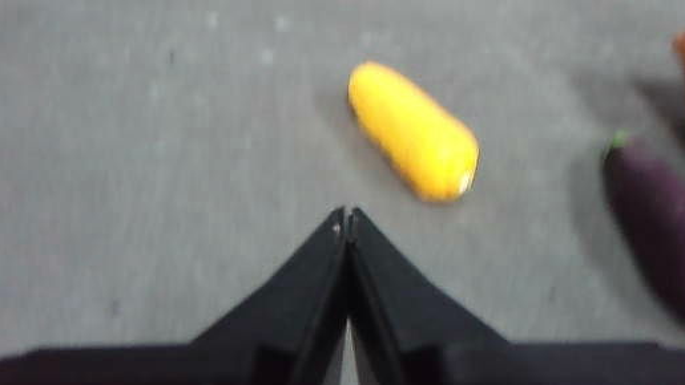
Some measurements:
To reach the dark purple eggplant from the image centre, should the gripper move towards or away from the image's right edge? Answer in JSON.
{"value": "towards"}
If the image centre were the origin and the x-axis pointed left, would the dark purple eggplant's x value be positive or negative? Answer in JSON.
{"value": "negative"}
